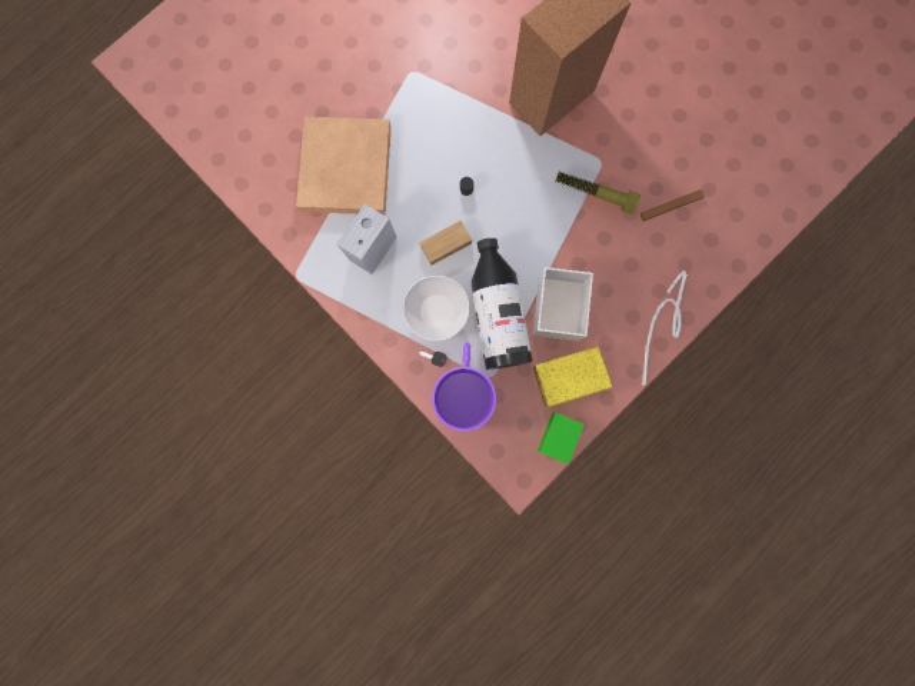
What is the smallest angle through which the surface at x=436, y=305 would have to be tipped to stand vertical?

Roughly 90 degrees

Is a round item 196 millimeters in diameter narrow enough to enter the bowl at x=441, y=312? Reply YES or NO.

NO

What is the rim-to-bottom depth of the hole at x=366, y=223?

Roughly 7 millimeters

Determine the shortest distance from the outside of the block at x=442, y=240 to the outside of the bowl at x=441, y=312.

Roughly 30 millimeters

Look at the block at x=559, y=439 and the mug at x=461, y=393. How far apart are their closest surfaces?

Roughly 85 millimeters

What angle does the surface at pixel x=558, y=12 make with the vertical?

Roughly 90 degrees

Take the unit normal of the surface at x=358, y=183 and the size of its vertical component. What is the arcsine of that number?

Roughly 90 degrees

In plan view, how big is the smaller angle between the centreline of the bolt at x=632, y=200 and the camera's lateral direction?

Roughly 21 degrees

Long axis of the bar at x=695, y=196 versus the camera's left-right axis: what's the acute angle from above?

Roughly 22 degrees

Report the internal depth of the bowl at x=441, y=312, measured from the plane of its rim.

Roughly 30 millimeters

